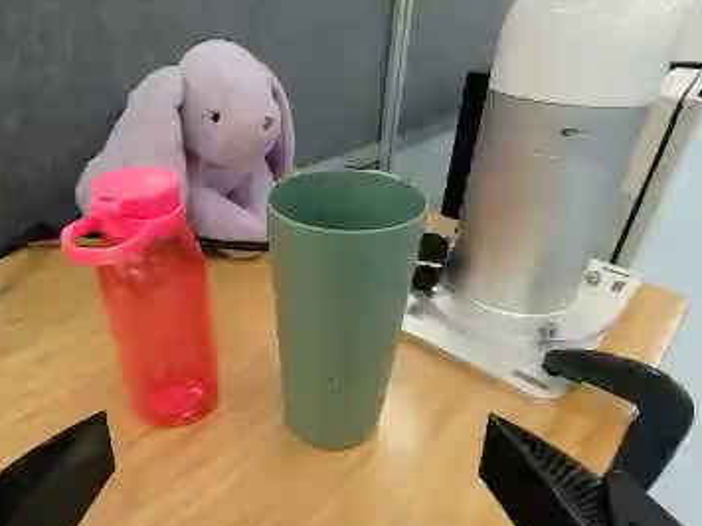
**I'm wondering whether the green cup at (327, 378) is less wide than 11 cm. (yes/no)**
Yes

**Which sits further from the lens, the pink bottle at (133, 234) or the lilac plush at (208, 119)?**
Looks like the lilac plush.

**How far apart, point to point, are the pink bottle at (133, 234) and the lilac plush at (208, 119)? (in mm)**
Estimated: 241 mm.

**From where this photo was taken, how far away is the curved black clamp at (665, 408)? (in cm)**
I'd say 32.5 cm.

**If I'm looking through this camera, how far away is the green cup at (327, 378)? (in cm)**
Around 27.6 cm.

